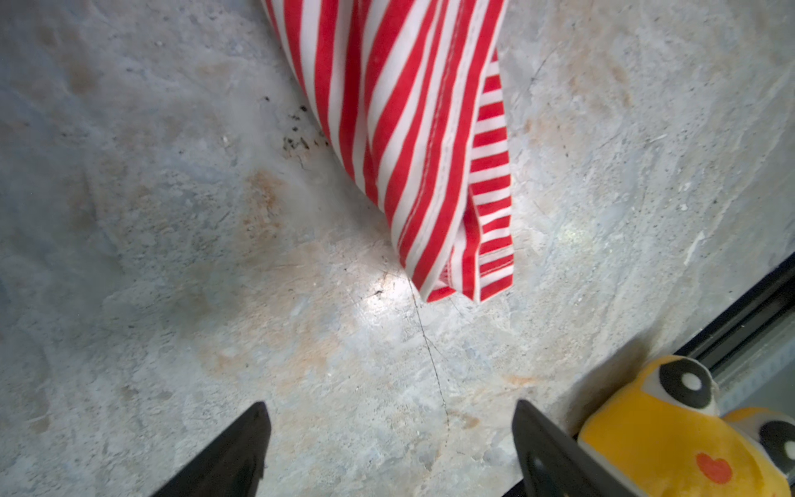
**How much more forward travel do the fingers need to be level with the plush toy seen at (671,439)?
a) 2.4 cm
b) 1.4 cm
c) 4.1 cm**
c) 4.1 cm

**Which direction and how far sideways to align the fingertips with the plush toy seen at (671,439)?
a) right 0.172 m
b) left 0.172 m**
a) right 0.172 m

